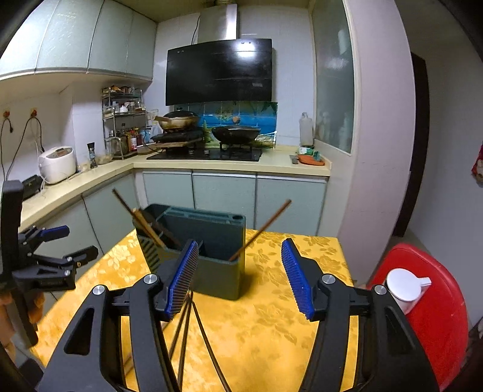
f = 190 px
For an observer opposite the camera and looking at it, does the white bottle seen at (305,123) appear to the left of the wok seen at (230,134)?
yes
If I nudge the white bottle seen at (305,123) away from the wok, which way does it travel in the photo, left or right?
right
